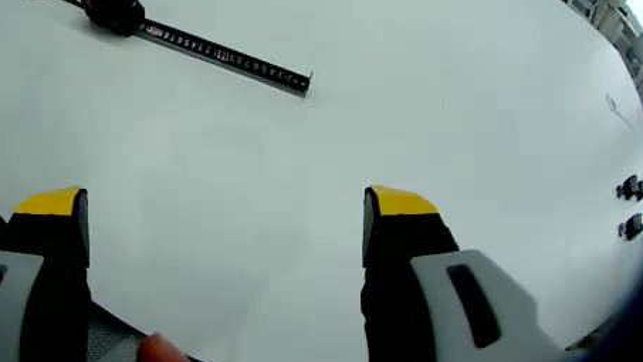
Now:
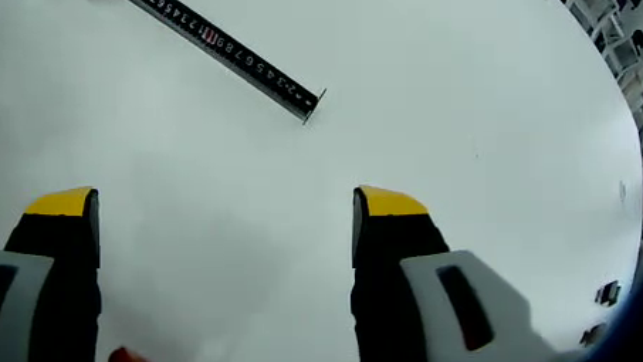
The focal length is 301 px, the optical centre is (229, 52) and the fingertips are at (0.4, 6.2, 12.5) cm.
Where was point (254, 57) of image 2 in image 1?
[259, 62]
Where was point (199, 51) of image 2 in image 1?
[216, 68]
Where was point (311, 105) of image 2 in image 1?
[305, 85]
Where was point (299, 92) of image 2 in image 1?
[295, 78]
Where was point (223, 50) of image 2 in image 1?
[235, 63]
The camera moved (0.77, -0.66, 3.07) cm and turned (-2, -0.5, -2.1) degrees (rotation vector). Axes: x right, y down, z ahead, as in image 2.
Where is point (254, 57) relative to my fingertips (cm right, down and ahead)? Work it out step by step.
Same point in image 1: (259, 62)
Lens distortion: small
With the camera's turn undone = (259, 62) rotated by (2, 0.5, 2.1) degrees = (261, 53)
Parallax in x = 261 − 254 = 7 px, too small to triangulate
Depth ≈ 30.9 cm
Right of the camera = (x − centre x) × depth / focal length = (254 − 229) × 30.9 / 301 = 2.6 cm
Down from the camera = (y − centre y) × depth / focal length = (57 − 52) × 30.9 / 301 = 0.5 cm
From the fingertips = (right, down, depth) − fingertips = (2.6, 0.5, 30.9) − (0.4, 6.2, 12.5) = (2.2, -5.7, 18.4) cm
Between the fingers? no
